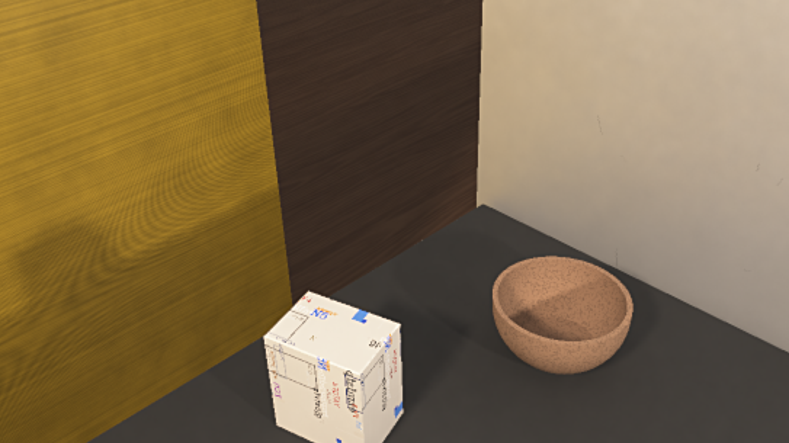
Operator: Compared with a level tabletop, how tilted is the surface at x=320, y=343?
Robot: 0°.
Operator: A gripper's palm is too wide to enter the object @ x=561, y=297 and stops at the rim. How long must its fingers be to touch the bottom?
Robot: 1.5 inches.
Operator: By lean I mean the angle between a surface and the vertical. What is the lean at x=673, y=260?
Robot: 0°.
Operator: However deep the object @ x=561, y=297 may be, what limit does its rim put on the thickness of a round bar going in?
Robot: 3.2 inches.
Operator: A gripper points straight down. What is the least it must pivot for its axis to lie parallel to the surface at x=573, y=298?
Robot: 29°.
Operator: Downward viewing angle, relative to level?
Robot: 34°.
